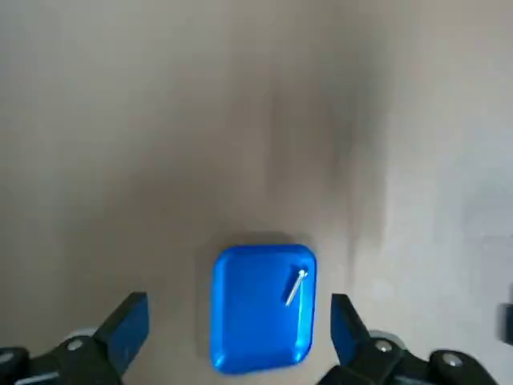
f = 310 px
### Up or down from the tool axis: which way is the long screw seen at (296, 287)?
down

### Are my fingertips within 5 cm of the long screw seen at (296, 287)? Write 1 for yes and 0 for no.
0

